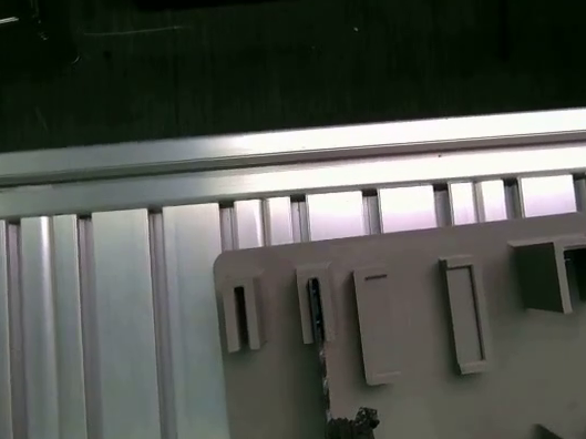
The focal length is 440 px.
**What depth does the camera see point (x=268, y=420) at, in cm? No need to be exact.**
22 centimeters

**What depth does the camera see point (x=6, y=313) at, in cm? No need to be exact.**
24 centimeters

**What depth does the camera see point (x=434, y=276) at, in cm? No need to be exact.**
23 centimeters

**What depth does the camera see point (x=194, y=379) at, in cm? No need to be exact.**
23 centimeters

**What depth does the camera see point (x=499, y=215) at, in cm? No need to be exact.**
24 centimeters

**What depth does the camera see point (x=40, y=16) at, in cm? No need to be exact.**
110 centimeters

